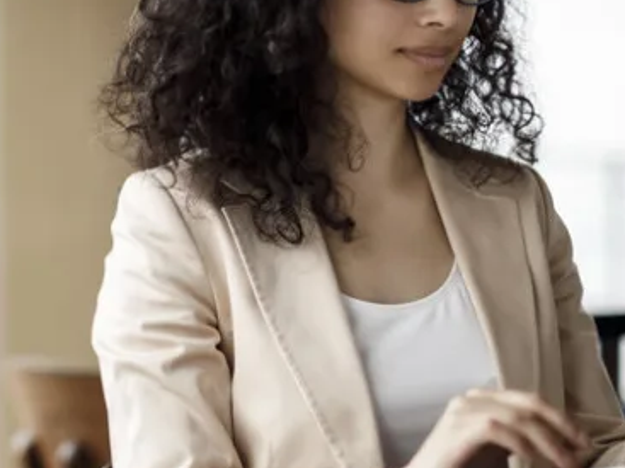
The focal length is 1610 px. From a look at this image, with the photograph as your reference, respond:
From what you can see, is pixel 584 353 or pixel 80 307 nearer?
pixel 584 353

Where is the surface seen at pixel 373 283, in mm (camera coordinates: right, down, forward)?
(62, 50, 1651)

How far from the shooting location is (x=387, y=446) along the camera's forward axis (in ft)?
5.12

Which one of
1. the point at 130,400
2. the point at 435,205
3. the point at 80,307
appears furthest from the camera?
the point at 80,307

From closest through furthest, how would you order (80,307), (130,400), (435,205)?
(130,400) < (435,205) < (80,307)

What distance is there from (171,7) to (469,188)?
38 centimetres

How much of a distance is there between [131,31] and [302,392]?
22.1 inches

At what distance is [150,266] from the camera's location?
1.57 m

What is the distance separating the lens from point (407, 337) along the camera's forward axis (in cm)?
161

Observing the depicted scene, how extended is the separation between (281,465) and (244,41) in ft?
1.54

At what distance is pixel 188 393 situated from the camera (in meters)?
1.47

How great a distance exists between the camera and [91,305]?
4.95m

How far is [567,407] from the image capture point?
70.3 inches

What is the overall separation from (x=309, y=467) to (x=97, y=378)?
1518mm

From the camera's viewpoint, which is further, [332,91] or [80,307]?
[80,307]

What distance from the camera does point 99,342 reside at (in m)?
1.55

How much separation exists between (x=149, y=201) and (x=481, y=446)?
0.51 metres

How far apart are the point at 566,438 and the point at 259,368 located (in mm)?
377

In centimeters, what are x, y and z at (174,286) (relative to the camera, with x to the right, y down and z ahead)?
(-13, 5, 156)

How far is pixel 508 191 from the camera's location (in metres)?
1.79

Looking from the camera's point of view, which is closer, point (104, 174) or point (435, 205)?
point (435, 205)

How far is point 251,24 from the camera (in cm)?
170

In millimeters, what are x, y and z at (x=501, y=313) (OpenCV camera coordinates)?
(190, 82, 1664)
